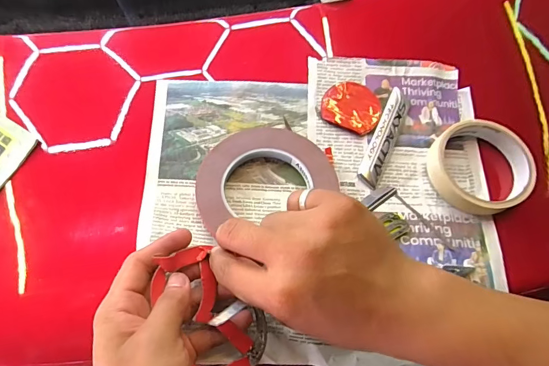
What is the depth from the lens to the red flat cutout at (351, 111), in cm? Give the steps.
Opposite edges: (323, 95), (380, 119)
Real size parallel to the image plane ≈ 6.0 cm
Size in the image = √((380 − 323)² + (119 − 95)²) = 62 px
Focal length ≈ 380 px
Depth = focal length × real size / size in the image = 380 × 6.0 / 62 = 36.8 cm
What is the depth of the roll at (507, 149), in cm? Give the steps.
Opposite edges: (426, 167), (536, 167)
Real size parallel to the image plane ≈ 10.0 cm
Size in the image = 536 − 426 = 110 px
Depth = focal length × real size / size in the image = 380 × 10.0 / 110 = 34.5 cm
